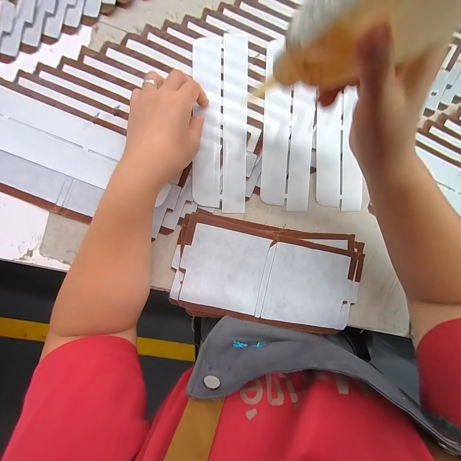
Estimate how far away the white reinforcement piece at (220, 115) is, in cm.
25.3
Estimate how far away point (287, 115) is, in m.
0.262
